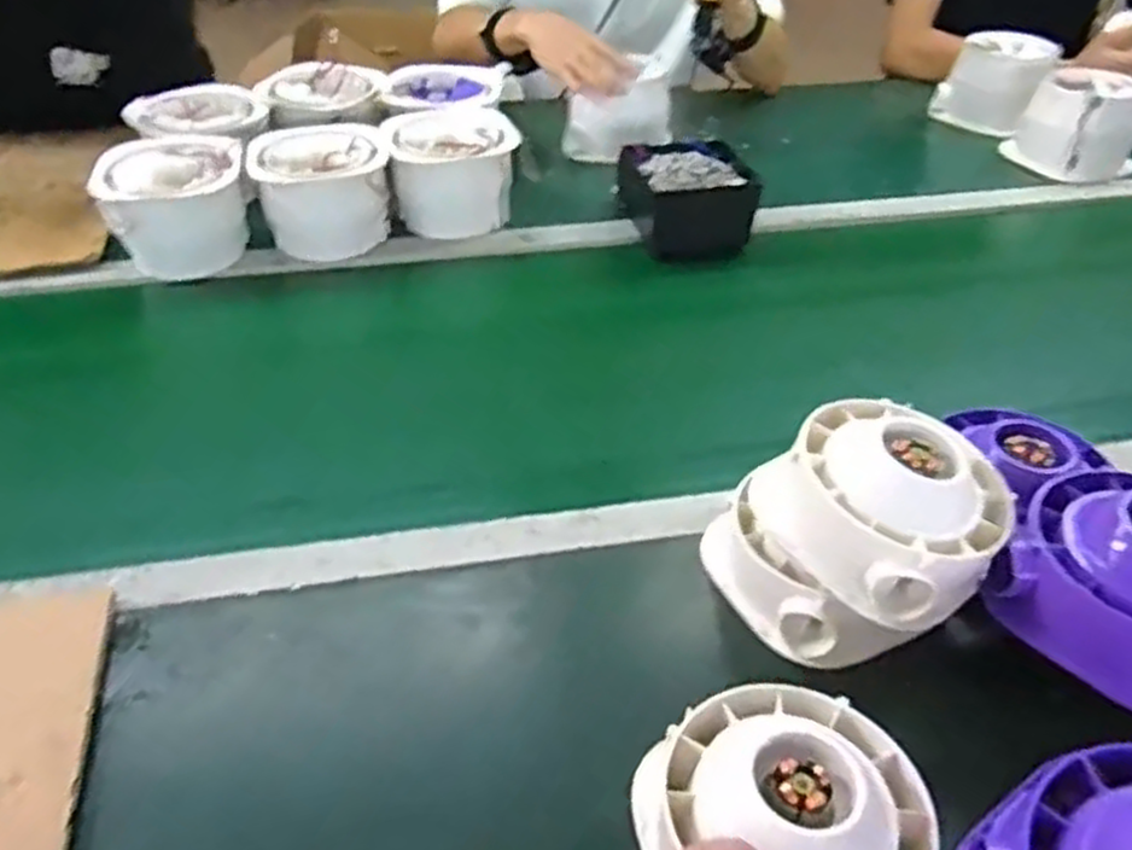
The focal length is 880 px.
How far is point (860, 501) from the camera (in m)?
0.507
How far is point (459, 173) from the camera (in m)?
0.947
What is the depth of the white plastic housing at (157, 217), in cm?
92.5
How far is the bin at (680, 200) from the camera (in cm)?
96.8
